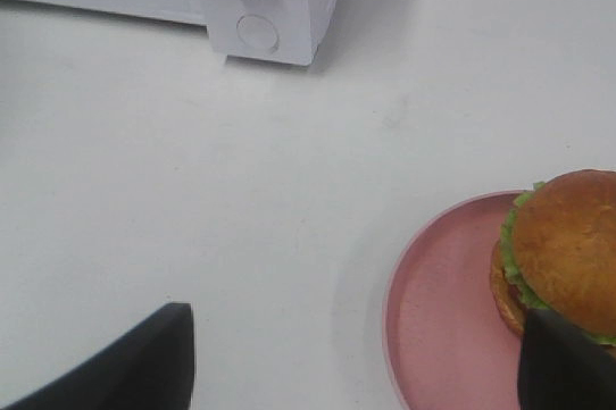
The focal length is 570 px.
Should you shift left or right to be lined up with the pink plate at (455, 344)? Right
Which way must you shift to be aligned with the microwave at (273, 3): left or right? Left
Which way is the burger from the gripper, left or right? Right
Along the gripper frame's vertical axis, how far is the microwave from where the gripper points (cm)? 5.4 cm up
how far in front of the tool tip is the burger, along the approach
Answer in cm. Around 16.6 cm
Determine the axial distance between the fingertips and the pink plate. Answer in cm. Around 20.6 cm
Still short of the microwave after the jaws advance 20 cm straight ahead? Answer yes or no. Yes
